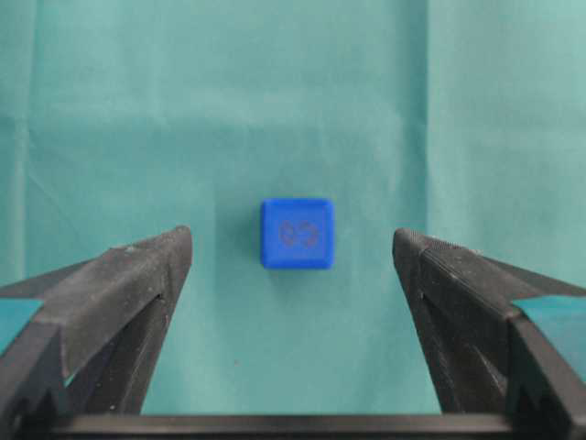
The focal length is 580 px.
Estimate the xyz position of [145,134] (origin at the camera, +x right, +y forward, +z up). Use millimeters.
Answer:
(-84, 354, 50)

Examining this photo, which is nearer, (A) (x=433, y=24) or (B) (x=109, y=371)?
(B) (x=109, y=371)

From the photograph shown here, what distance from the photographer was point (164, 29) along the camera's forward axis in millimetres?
357

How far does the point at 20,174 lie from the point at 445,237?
26.0cm

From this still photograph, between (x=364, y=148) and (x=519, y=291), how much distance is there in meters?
0.255

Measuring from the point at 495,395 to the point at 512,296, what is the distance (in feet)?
0.097

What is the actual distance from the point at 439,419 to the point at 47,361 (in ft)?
0.195

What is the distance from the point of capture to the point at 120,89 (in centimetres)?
35.5

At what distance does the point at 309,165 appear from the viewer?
1.166 feet

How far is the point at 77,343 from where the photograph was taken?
0.311 ft

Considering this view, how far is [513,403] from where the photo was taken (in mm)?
99

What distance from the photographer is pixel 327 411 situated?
0.349 m

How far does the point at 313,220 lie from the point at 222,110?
95mm

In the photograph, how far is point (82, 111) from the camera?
1.161 ft

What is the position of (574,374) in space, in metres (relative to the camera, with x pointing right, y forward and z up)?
(0.045, 0.089, -0.024)

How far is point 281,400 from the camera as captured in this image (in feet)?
1.144

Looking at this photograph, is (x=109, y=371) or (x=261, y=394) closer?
(x=109, y=371)

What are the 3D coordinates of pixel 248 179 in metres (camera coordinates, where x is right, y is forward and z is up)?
(-0.021, 0.355, 0.023)

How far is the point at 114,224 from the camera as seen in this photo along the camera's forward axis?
35.2cm

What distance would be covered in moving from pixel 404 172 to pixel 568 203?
10.3 centimetres
